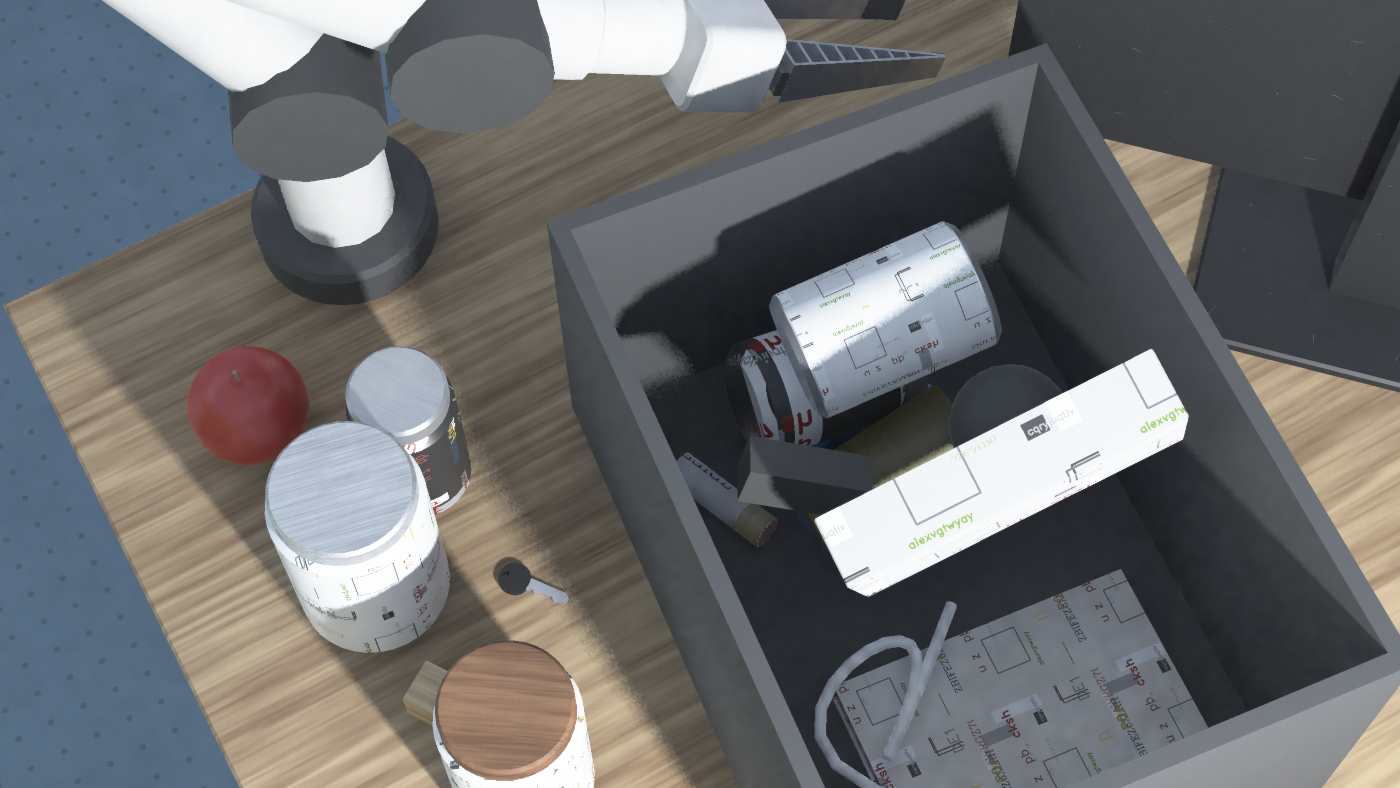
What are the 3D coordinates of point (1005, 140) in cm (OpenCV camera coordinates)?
(17.9, -14.8, 132.3)

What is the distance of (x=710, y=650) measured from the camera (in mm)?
1206

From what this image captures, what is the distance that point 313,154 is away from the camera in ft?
4.29

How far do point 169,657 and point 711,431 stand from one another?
2.984 ft

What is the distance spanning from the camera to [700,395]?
1.41m

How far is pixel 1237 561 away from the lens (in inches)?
49.00

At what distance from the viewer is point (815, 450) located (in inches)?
47.44

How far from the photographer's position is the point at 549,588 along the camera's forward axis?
1.35 m

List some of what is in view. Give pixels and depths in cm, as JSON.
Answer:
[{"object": "jar", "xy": [414, 416], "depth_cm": 128.4}, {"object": "block", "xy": [800, 476], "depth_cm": 119.1}]

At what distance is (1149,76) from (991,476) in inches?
13.33

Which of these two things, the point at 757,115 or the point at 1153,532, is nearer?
the point at 1153,532

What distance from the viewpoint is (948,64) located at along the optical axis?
5.017 feet

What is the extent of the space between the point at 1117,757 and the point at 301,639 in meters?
0.48

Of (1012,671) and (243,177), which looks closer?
(1012,671)

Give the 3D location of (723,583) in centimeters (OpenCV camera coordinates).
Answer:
(1.2, 9.4, 112.0)

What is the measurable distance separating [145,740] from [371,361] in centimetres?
91.4

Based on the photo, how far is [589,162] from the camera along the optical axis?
149.7 cm

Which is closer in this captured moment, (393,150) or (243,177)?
(393,150)
